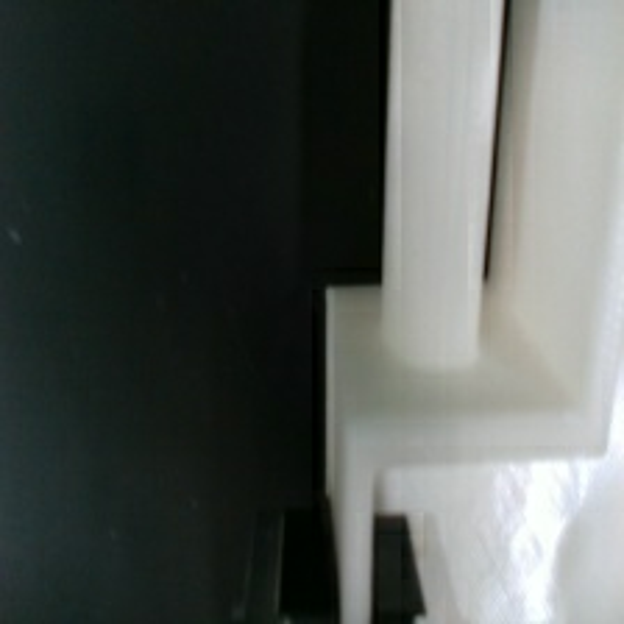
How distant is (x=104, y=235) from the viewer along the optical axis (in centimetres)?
7.8

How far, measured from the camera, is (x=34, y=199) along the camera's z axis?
7.5cm

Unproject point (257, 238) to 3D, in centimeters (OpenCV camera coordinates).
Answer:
(-1.1, -0.7, 8.1)

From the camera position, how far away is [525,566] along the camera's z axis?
0.301 ft

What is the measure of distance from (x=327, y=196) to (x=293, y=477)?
0.031 metres

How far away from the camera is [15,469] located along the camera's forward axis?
8.5 centimetres

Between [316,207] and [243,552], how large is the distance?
4.2cm

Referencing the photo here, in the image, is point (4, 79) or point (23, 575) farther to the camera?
point (23, 575)

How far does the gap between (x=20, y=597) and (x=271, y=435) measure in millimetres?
57

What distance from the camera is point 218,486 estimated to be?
88 mm

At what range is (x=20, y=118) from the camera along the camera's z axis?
0.072 m

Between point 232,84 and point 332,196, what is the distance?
21 mm

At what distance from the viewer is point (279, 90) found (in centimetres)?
7.5

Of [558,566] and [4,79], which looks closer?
[4,79]

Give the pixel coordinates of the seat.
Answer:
(447, 307)

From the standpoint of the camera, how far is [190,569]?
0.303 ft

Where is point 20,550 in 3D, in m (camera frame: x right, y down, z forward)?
(-0.060, 0.028, 0.090)
